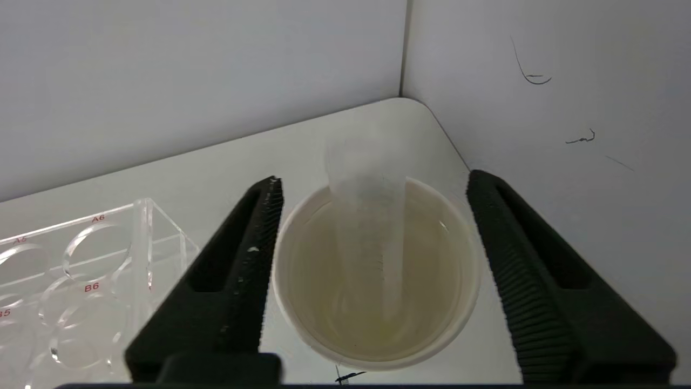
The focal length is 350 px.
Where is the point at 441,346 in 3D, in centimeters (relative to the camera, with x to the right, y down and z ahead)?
(3.1, 4.8, 11.5)

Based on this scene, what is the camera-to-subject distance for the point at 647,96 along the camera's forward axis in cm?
12.0

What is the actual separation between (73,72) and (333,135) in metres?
0.177

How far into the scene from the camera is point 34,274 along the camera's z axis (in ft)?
0.599

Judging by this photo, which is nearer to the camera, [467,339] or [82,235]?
[82,235]

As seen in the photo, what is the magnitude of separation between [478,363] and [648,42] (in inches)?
6.45

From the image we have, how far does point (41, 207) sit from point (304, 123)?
21.1 cm

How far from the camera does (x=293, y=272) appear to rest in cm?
13.5

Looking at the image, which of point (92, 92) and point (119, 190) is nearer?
point (92, 92)

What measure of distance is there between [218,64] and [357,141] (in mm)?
115

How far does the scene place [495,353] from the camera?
0.638 feet

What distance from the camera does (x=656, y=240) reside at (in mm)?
132

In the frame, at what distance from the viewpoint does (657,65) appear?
0.374ft

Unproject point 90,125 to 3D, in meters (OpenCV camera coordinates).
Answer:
(-0.186, -0.054, 0.252)

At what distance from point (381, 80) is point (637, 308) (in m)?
0.238

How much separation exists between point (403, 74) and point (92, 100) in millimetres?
240

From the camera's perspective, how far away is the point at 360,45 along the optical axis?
0.274 metres

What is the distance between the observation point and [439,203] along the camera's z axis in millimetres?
143

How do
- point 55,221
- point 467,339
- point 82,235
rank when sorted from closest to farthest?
1. point 82,235
2. point 467,339
3. point 55,221

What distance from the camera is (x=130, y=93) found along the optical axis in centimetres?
24.2

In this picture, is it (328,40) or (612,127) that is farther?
(328,40)

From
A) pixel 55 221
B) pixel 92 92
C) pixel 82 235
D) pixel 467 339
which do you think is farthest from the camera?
pixel 55 221

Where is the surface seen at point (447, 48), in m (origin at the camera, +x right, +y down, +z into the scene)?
(0.067, -0.101, 0.236)
